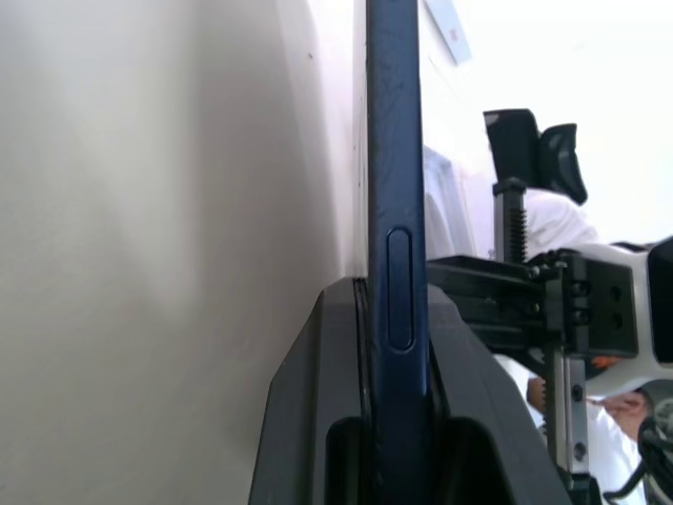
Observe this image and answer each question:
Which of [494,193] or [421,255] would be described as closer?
[421,255]

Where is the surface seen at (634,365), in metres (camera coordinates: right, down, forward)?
(0.119, 0.045, 0.161)

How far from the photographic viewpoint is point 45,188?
0.242 ft

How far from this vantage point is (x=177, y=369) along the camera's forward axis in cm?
8.8

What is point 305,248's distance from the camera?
13.7 cm

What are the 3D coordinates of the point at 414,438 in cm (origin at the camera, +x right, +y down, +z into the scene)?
(1.2, 2.7, 6.0)

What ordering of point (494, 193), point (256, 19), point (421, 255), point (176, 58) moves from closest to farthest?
point (421, 255), point (176, 58), point (256, 19), point (494, 193)

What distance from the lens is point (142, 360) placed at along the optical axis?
82mm

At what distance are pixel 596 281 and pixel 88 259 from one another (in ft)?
0.548

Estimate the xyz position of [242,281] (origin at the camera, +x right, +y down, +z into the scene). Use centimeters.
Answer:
(-2.4, 0.8, 10.8)

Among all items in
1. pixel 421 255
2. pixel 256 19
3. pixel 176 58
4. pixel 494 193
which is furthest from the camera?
pixel 494 193

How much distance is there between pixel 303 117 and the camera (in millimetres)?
154

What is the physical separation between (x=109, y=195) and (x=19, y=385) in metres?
0.038

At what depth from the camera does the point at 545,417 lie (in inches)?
6.27

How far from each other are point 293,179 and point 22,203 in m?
0.082

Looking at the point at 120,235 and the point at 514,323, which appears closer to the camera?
the point at 120,235

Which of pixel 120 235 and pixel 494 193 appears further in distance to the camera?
pixel 494 193

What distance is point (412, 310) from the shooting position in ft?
0.207

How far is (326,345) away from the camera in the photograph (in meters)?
0.071

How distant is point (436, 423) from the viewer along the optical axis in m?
0.061

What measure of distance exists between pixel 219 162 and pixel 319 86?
7.8 cm
